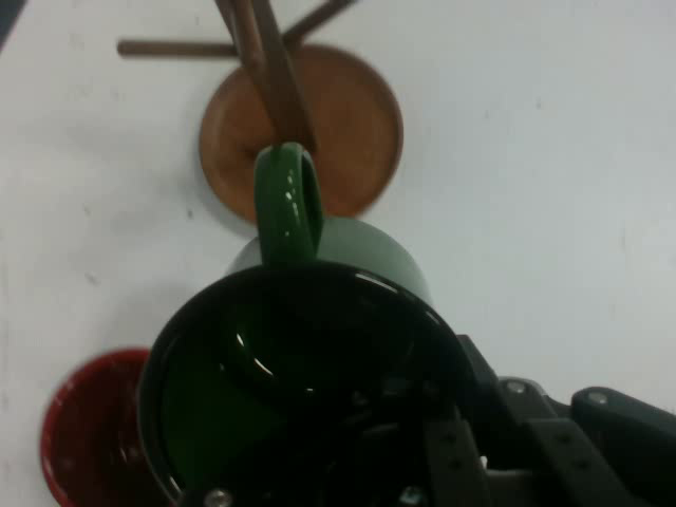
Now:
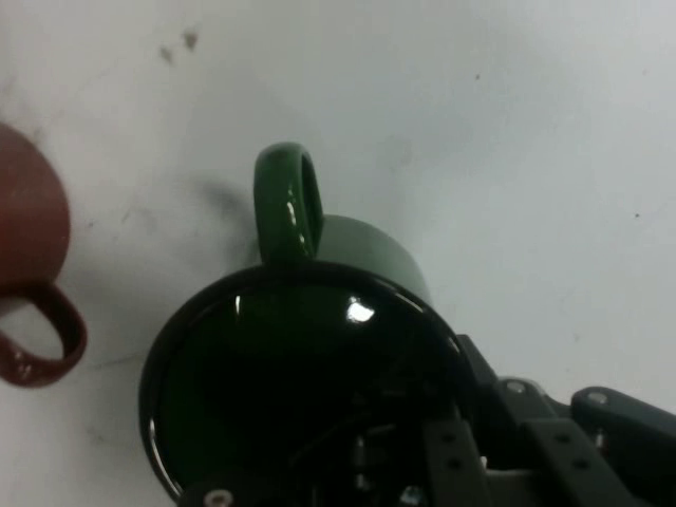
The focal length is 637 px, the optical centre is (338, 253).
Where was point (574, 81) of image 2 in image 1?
[546, 302]
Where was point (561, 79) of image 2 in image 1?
[538, 301]
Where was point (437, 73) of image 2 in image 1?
[461, 304]
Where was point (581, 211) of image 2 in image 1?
[572, 383]
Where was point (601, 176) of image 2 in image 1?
[579, 358]
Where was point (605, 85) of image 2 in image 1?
[567, 302]
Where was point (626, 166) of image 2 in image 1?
[594, 350]
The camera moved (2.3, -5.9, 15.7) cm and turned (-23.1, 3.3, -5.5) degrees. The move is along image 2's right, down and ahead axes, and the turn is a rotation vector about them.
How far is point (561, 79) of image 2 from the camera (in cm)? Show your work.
Same point in image 1: (538, 301)
Lens distortion: small
Corrected for the turn = (538, 301) rotated by (23.1, -3.3, 5.5) degrees = (513, 56)
Shift in x = 513 - 561 = -48 px
Pixels from centre = 513 - 338 = 175 px
Depth = (focal length · move right - pixels from centre · move ahead) / shift = (637 · 2.3 - 175 · 15.7) / (-48) = (1465.1 - 2747.5) / (-48) = -1282.4 / (-48) = 26.7 cm
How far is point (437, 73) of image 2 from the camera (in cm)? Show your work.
Same point in image 1: (461, 304)
Lens distortion: small
Corrected for the turn = (461, 304) rotated by (23.1, -3.3, 5.5) degrees = (435, 51)
Shift in y = 51 - 73 = -22 px
Pixels from centre = 51 - 253 = -202 px
Depth = (focal length · move down - pixels from centre · move ahead) / shift = (637 · (-5.9) - (-202) · 15.7) / (-22) = (-3758.3 - (-3171.4)) / (-22) = -586.9 / (-22) = 26.7 cm
